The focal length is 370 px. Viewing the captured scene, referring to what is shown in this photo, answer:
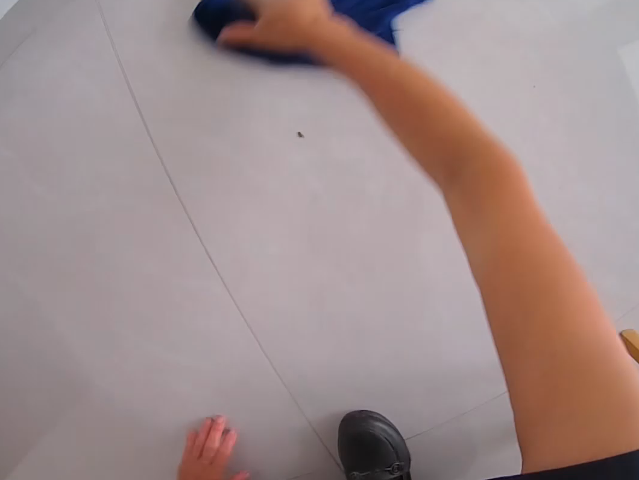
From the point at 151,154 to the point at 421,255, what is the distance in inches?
13.30

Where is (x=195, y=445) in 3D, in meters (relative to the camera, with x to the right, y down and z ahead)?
(-0.167, 0.274, 0.421)

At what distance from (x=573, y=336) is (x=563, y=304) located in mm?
17

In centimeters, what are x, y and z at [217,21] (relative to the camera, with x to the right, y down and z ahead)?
(-11.0, -23.8, 34.0)

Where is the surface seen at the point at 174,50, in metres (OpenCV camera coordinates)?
(-0.170, -0.224, 0.370)

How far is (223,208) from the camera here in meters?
0.405

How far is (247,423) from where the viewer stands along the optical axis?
0.450m

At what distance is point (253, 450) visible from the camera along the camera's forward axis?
0.451 meters

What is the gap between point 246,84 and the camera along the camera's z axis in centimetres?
37.9

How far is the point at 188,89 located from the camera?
1.248ft

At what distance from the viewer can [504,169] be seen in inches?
7.72

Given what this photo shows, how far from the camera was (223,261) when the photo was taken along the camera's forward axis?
0.415 m

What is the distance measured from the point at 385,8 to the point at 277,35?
0.127 meters

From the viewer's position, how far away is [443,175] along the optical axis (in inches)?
9.65

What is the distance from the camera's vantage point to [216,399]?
17.75 inches

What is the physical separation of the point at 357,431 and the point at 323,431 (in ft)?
0.193
